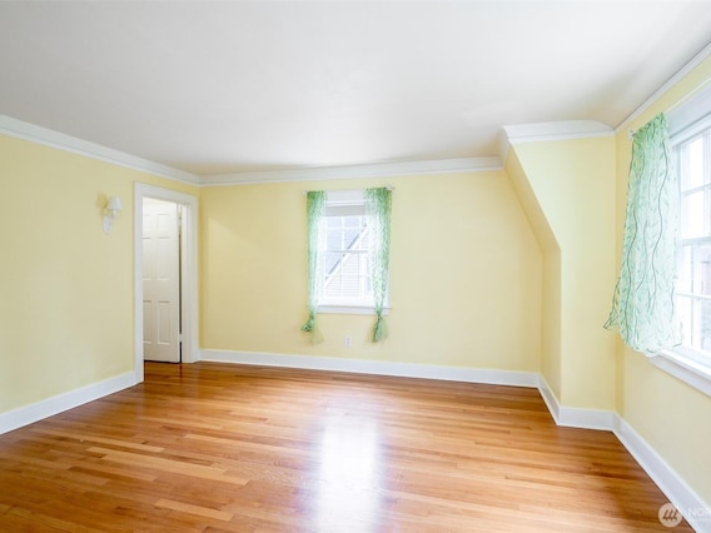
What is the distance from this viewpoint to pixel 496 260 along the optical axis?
3.74 meters

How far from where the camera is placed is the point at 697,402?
1.71 meters

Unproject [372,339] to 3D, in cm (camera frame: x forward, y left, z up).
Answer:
(417, -21, -86)

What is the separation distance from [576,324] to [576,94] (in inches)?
67.5

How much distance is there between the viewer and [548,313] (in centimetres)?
330

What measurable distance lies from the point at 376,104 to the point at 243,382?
3156 millimetres

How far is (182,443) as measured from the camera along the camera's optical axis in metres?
2.66

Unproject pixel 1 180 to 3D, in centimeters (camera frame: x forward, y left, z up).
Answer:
(284, 268, 65)

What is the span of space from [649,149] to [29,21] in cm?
326

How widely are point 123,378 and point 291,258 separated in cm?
215

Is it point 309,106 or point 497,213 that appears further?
point 497,213

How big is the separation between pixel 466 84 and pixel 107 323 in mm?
3878

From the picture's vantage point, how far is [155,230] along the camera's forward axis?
15.7 ft

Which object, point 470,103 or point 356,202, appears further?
point 356,202

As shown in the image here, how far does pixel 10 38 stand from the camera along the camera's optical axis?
1.82 m

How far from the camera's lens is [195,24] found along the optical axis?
1.67 meters

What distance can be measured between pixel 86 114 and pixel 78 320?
6.02 feet

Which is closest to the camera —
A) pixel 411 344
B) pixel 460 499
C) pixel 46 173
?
pixel 460 499

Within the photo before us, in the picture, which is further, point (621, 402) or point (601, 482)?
point (621, 402)

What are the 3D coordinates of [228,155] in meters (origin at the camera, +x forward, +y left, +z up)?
(3.79, 1.32, 1.16)

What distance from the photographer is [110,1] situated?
155 cm

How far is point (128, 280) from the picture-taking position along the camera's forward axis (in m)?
3.88

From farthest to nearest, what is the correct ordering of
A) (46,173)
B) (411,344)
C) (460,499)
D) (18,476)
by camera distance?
(411,344) > (46,173) > (18,476) > (460,499)
